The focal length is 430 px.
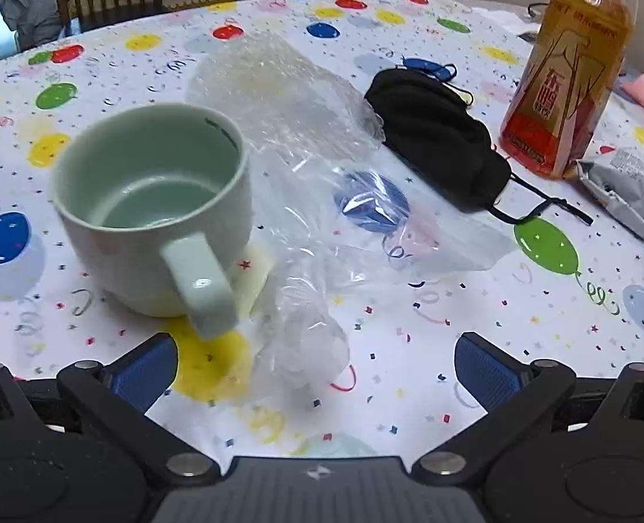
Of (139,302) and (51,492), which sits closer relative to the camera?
(51,492)

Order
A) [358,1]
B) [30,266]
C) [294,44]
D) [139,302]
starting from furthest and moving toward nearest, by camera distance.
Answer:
[358,1], [294,44], [30,266], [139,302]

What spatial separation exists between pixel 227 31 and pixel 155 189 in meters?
0.301

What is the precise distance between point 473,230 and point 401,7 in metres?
0.431

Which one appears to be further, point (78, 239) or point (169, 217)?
point (169, 217)

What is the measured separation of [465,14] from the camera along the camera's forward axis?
0.540 m

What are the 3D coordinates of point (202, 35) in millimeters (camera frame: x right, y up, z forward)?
(-129, 242, 409)

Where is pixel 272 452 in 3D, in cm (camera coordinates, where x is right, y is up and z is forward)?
(-2.0, -7.8, 16.3)

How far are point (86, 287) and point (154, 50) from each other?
11.64 inches

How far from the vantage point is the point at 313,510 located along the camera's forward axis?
50mm

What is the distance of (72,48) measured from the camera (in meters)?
0.386

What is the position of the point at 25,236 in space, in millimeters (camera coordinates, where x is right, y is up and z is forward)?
(-180, 12, 218)

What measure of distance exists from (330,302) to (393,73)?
22.4cm

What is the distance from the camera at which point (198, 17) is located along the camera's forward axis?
444 mm

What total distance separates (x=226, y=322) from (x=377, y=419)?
3.09 inches

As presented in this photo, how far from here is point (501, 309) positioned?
0.217 m

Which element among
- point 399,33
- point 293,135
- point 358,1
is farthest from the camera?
point 358,1

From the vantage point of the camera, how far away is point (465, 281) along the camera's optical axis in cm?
22.7

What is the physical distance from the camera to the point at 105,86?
33.2 cm

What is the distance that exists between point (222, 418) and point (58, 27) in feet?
7.839

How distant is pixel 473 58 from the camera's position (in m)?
0.431

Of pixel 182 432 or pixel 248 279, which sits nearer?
pixel 182 432

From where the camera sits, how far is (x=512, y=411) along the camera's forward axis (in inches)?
2.77
